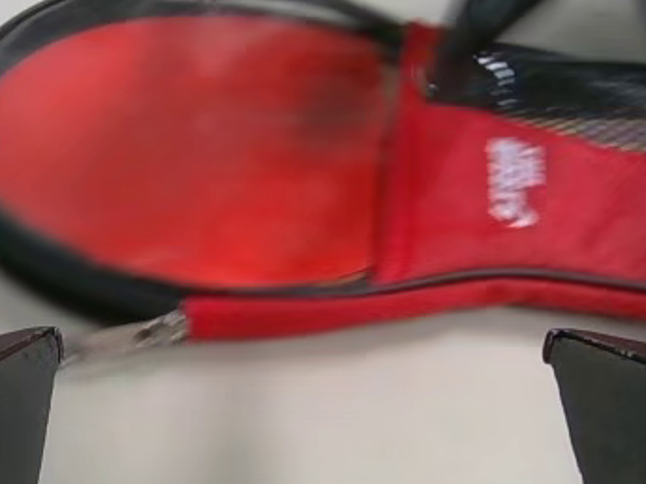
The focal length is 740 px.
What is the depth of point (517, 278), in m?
0.211
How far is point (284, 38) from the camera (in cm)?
27.7
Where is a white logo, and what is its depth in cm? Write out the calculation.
Pixel: (515, 160)
Edges: (489, 182), (541, 182)
Size in pixels = 541 - 489 = 52 px
Real size ~ 1.7 cm
Depth = focal length * real size / size in pixels = 740 * 1.7 / 52 = 24.2 cm
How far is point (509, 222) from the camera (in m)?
0.220
